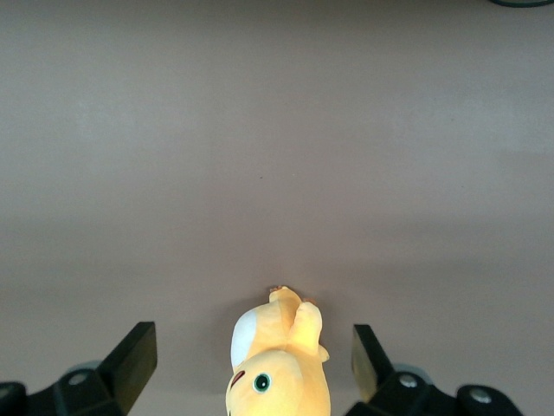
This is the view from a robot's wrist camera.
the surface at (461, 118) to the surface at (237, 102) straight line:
0.345 m.
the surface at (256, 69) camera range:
0.523 m.
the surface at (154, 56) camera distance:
0.523 m.
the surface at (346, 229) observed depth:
0.547 m.
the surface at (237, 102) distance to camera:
0.528 m.
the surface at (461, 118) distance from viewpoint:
0.530 m.
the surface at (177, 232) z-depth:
0.554 m.
